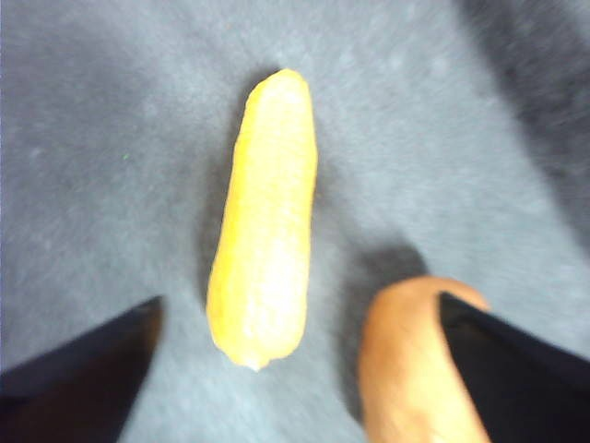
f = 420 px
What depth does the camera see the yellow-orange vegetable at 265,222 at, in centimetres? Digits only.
17.7
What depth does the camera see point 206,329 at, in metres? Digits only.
0.205
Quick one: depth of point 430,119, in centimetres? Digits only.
23.8
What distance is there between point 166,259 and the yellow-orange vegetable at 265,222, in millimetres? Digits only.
60
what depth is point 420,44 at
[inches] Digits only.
9.5
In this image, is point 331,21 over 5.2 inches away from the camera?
Yes.
